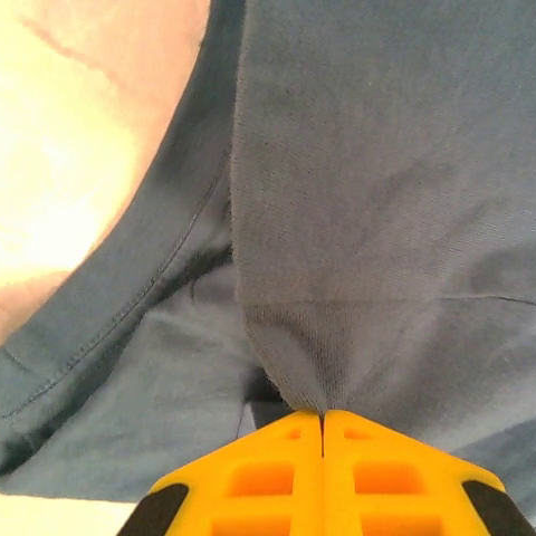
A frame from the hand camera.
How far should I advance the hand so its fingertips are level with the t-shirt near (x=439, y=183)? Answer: about 6.3 centimetres
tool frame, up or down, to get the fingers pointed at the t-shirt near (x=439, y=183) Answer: up
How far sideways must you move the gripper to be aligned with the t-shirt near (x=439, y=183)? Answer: 3.6 centimetres to the right
